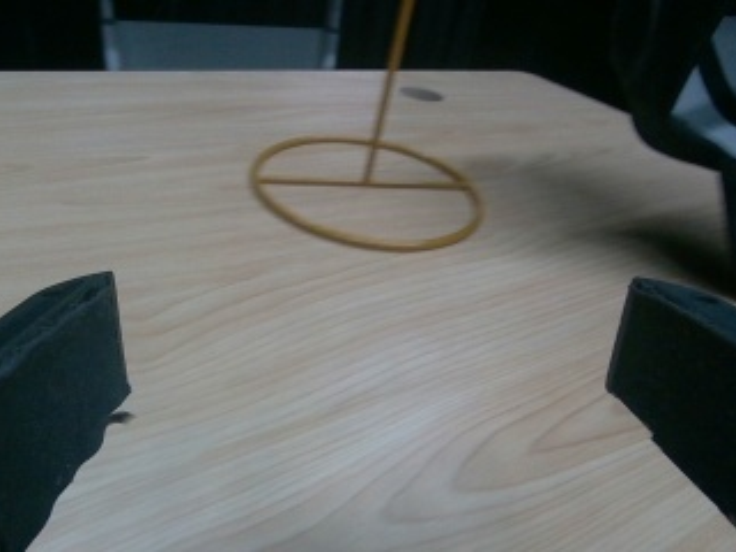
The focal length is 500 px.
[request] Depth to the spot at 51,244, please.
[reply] Depth: 23.8 cm.
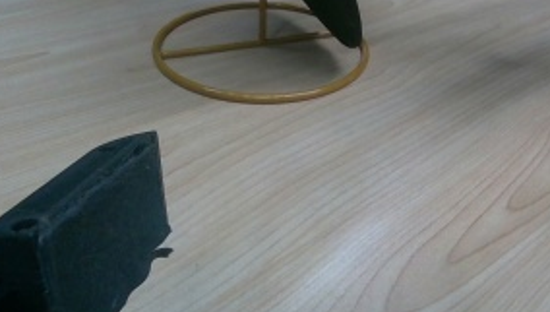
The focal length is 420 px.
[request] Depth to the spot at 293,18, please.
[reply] Depth: 36.3 cm.
